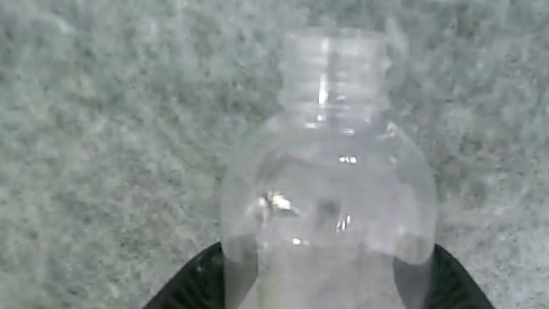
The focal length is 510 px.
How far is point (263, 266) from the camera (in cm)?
11.8
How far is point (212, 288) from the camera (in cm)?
10.8
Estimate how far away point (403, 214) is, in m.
0.120
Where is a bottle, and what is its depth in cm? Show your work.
Position in the image: (330, 211)
Opposite edges: (222, 234), (434, 234)
Span in the image = 434 − 222 = 212 px
True span ≈ 5.2 cm
Distance from the camera = focal length × true span ÷ span in the image = 510 × 5.2 ÷ 212 = 12.5 cm
